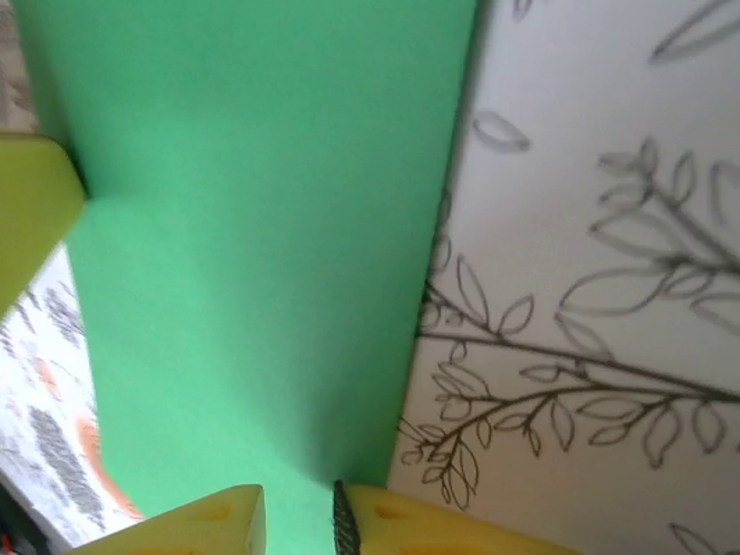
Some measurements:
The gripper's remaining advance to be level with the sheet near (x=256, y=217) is 0.7 cm.
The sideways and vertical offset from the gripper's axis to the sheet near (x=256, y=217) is 0.7 cm left and 4.9 cm up.
